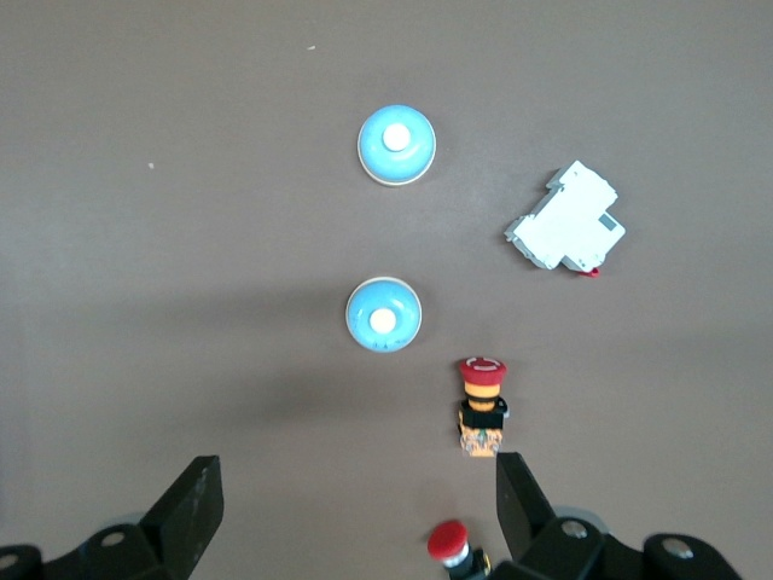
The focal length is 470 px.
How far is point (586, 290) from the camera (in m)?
0.398
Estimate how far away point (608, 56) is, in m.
0.377
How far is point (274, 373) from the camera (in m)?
0.411
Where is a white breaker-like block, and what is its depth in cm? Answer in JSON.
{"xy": [570, 230], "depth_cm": 35.9}
